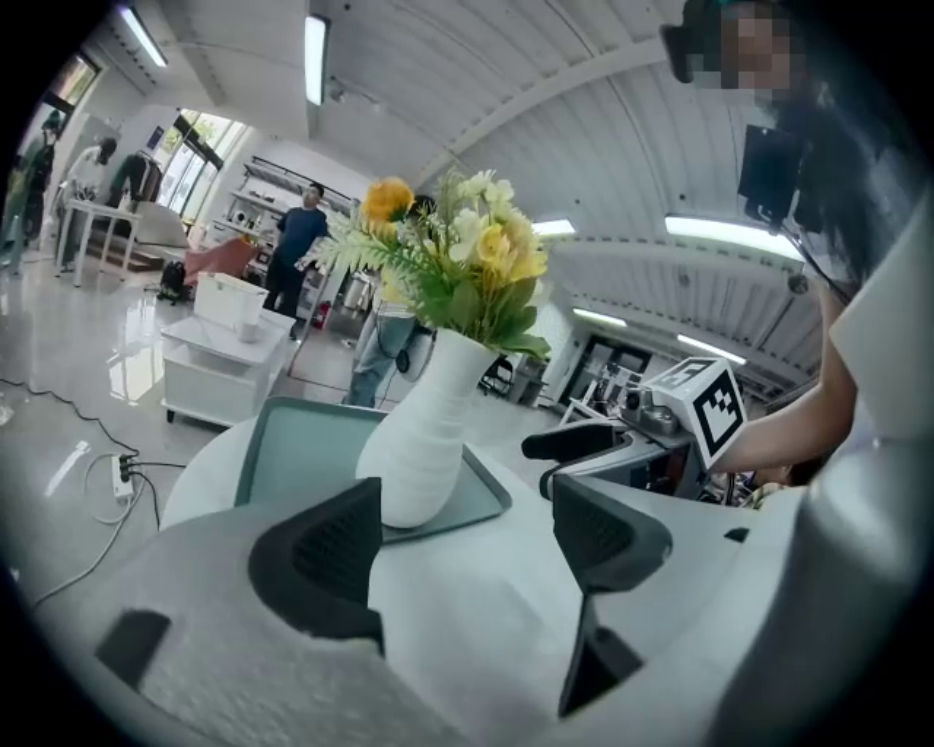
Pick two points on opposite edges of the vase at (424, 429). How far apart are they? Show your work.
Real size ≈ 7.1 cm
Endpoints: (389, 414), (461, 446)
Size in pixels = √((461 - 389)² + (446 - 414)²) = 79 px
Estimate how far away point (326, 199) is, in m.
2.16
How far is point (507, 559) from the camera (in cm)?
21.3
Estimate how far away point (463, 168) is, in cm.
212.2
